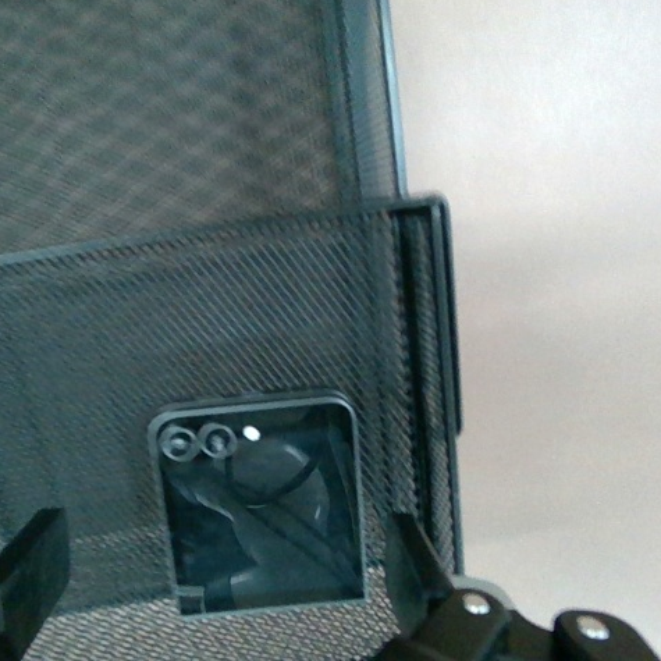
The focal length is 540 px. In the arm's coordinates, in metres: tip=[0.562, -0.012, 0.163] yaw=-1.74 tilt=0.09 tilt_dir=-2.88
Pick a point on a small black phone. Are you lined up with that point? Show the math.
Small black phone: pixel (262, 507)
Spot straight below the gripper: (233, 484)
Error right in the image: about 0.010 m
Error up in the image: about -0.009 m
Image right, in the arm's axes = (cos(yaw), sin(yaw)) = (cos(-1.74), sin(-1.74)) = (-0.168, -0.986)
Image up, in the arm's axes = (-sin(yaw), cos(yaw)) = (0.986, -0.168)
Move = error right * image right + error up * image up = 0.010 * (-0.168, -0.986) + (-0.009) * (0.986, -0.168) = (-0.011, -0.008) m
New position = tip + move = (0.562, -0.012) + (-0.011, -0.008) = (0.551, -0.020) m
Length of the move = sqrt((-0.011)^2 + (-0.008)^2) = 0.014 m
Lined up (within 0.02 m)? 0.014 < 0.02, so yes
